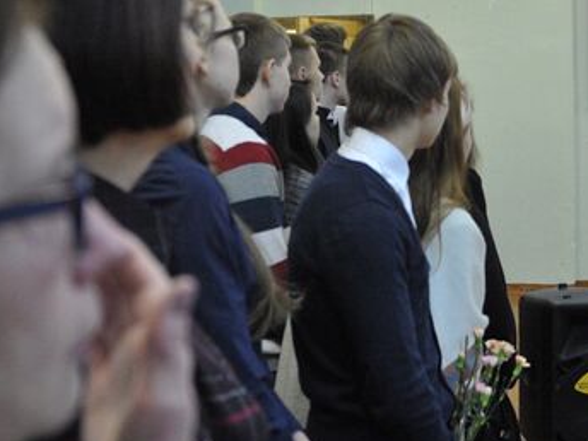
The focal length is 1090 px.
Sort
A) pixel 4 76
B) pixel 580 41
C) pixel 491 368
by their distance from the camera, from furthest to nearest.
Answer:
pixel 580 41 → pixel 491 368 → pixel 4 76

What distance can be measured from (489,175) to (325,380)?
7.39 meters

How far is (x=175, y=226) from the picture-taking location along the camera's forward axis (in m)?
1.51

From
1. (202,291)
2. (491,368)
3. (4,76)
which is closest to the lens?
(4,76)

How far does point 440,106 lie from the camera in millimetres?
2414

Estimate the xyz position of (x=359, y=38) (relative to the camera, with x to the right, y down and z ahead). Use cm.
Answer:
(15, -41, 247)

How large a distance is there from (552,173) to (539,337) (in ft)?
15.7

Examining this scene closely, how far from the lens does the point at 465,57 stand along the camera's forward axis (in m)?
9.25

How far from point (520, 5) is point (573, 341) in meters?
5.05

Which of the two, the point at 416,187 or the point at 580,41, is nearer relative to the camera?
the point at 416,187

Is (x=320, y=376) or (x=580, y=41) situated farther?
(x=580, y=41)

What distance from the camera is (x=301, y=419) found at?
8.24 feet

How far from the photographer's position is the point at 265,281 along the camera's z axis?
190 cm

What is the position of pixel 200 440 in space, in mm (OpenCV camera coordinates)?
(-91, 216, 1097)

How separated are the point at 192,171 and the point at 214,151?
53.3 inches

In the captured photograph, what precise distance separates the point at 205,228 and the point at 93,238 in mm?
840

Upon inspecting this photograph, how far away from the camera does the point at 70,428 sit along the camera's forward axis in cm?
97

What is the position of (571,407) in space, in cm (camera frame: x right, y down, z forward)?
(122, 82, 481)

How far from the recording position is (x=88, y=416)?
751 mm

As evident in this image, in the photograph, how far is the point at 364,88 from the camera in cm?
237

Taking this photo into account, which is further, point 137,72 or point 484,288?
point 484,288

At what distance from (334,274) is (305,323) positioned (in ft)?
0.54

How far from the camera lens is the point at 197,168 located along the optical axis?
1.59m
